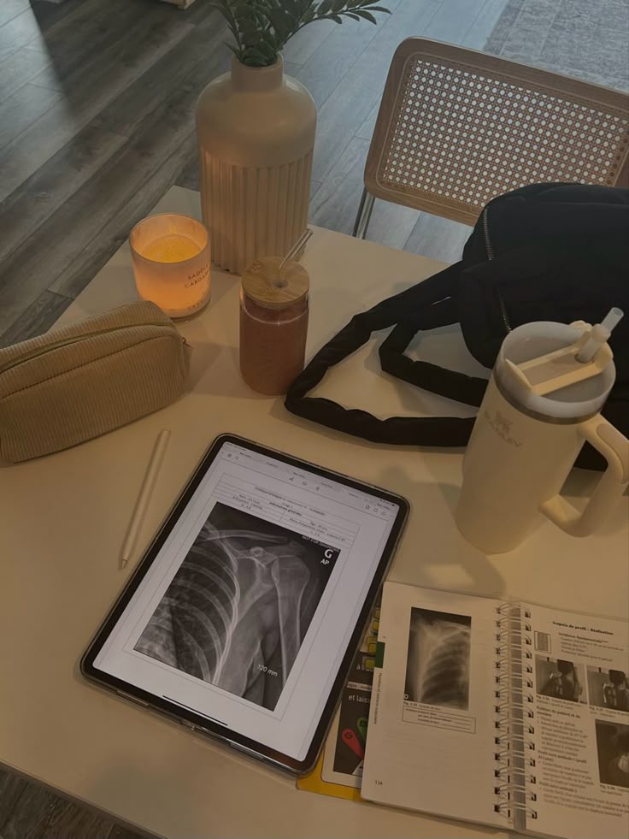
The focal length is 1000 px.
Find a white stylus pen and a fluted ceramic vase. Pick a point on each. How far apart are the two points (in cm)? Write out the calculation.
White stylus pen: pixel (144, 495), depth ≈ 96.6 cm
Fluted ceramic vase: pixel (255, 162), depth ≈ 106.5 cm
Difference in the image plane ≈ 36.2 cm
Depth difference = 106.5 - 96.6 = 9.9 cm
Distance = √(difference in the image plane² + depth difference²) = √(36.2² + 9.9²) = 37.5 cm
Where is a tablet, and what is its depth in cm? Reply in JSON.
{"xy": [253, 601], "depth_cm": 90.1}
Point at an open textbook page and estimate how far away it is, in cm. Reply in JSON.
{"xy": [433, 706], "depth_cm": 85.9}
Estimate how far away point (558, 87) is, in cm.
131.6
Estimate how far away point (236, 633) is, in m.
0.882
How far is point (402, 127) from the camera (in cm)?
143.4
